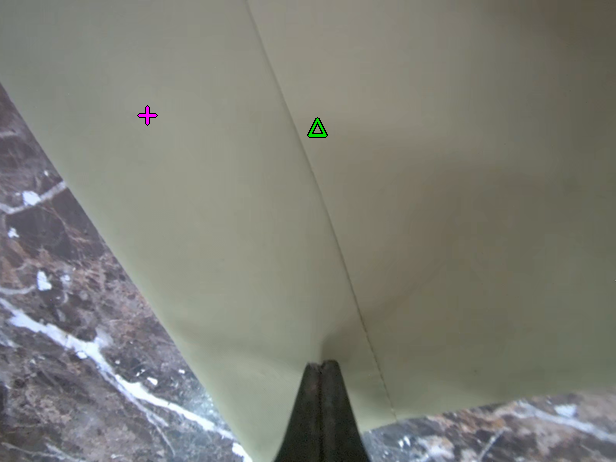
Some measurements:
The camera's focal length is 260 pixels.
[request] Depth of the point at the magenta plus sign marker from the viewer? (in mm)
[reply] Looking through the camera, the point at the magenta plus sign marker is about 97 mm away.
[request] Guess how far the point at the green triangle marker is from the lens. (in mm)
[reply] The range from the camera to the point at the green triangle marker is 84 mm.
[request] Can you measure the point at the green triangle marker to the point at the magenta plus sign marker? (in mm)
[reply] A string stretched from the point at the green triangle marker to the point at the magenta plus sign marker would measure 63 mm.
